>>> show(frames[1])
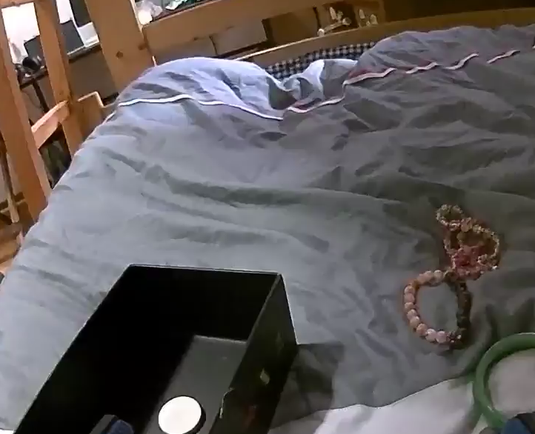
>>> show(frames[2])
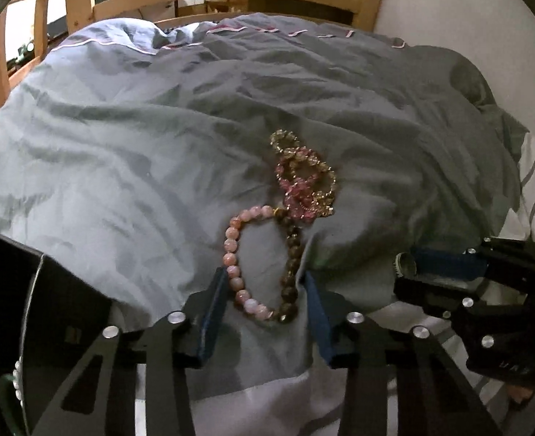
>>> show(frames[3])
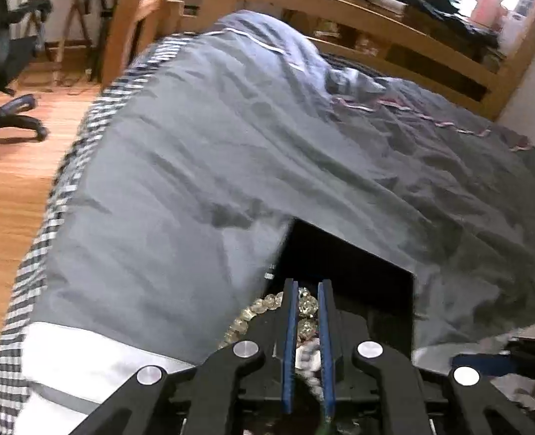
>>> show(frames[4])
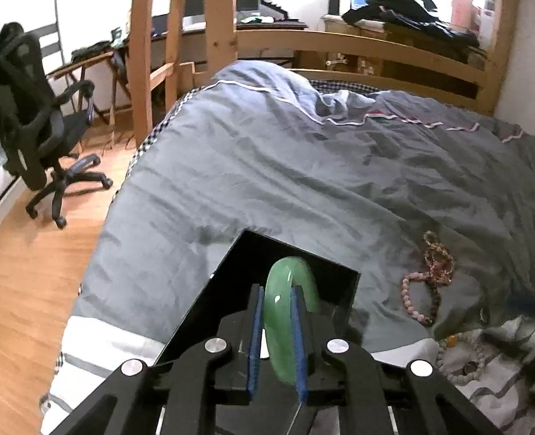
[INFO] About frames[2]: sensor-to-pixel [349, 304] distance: 87 millimetres
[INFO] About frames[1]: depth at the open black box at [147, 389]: 297 millimetres
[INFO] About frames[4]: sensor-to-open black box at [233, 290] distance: 253 millimetres
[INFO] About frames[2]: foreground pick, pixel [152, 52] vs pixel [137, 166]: pixel [137, 166]
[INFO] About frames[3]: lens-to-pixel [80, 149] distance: 407 millimetres
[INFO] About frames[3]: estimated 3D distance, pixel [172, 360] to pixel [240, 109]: 286 millimetres
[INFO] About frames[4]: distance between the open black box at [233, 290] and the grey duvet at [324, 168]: 254 millimetres
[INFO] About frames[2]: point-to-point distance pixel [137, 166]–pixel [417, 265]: 216 millimetres
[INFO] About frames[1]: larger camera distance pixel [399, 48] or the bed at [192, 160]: pixel [399, 48]
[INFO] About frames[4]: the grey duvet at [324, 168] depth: 418 millimetres
